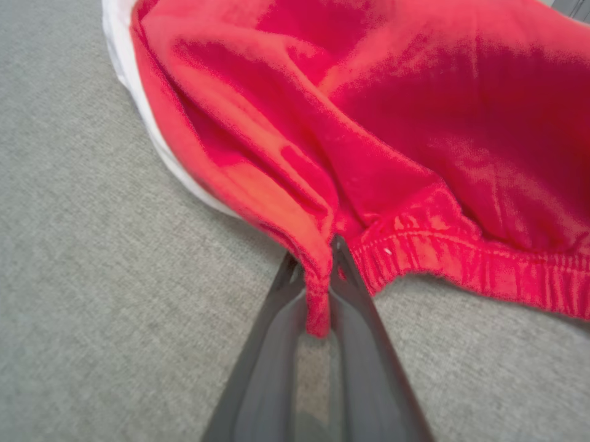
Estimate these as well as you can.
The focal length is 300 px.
Distance of the surface at 8,163 from the lens? Roughly is fine. Tell me briefly.
The surface at 8,163 lies at roughly 138 millimeters from the camera.

How far off is the surface at 109,156 from whoever took this picture? Roughly is fine. Tell me briefly.
The surface at 109,156 is at a depth of 133 millimeters.

distance from the surface at 126,209 to the surface at 8,163? Roughly is fine. Tell me briefly.
The distance of the surface at 126,209 from the surface at 8,163 is about 71 millimeters.

